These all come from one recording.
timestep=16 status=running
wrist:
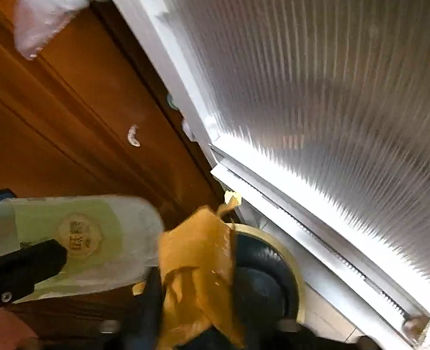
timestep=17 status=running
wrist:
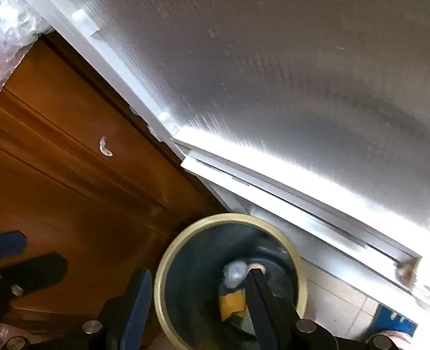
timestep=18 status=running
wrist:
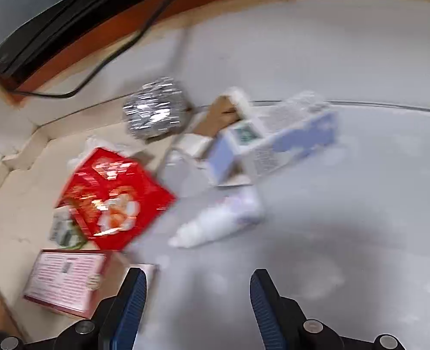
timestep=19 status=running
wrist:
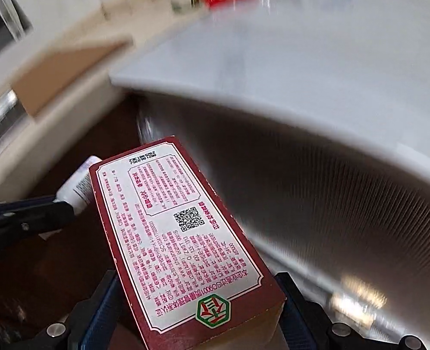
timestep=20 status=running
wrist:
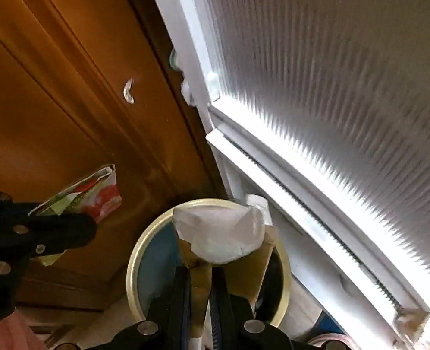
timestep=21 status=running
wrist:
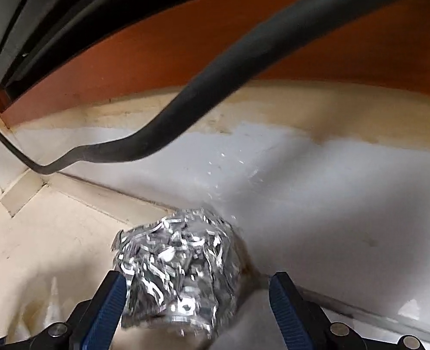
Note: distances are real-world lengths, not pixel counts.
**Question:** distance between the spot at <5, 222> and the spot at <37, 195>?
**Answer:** 94 millimeters

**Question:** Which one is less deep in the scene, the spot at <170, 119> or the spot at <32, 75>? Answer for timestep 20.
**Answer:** The spot at <32, 75>

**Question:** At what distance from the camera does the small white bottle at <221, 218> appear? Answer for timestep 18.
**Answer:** 207 millimeters

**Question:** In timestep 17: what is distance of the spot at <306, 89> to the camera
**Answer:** 130 millimeters

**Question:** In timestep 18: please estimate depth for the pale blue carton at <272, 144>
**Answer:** 216 millimeters

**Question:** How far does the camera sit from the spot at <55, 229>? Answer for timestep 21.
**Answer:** 325 millimeters

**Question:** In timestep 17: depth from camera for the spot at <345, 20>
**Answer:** 79 millimeters

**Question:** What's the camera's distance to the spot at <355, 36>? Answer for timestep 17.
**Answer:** 83 millimeters

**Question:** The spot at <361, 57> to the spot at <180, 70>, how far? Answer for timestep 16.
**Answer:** 145 millimeters

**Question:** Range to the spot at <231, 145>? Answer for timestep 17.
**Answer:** 245 millimeters

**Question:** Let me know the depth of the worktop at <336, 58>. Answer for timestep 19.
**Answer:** 197 millimeters

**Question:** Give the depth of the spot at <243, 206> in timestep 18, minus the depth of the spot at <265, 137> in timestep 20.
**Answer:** -97 millimeters

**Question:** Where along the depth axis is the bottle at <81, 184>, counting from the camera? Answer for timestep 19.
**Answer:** 177 millimeters

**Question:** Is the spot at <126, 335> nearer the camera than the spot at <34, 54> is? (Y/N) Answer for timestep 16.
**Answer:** Y

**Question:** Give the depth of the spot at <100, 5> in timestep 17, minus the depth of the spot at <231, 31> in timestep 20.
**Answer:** -101 millimeters

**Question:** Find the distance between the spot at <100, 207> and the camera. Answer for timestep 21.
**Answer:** 312 millimeters

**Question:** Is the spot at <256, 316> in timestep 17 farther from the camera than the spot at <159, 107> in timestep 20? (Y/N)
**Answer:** N

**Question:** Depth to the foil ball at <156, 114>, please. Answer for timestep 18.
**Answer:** 327 millimeters

